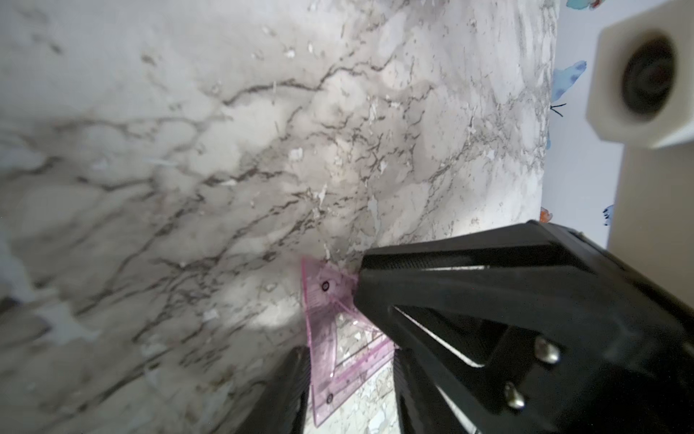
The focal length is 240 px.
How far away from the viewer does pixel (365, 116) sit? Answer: 11.0 centimetres.
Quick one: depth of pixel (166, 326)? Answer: 6.5 centimetres.
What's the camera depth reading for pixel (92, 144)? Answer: 5.2 centimetres.
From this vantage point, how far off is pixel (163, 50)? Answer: 5.9 centimetres.
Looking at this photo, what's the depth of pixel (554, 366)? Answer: 7.0 centimetres.
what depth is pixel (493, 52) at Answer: 20.9 centimetres.
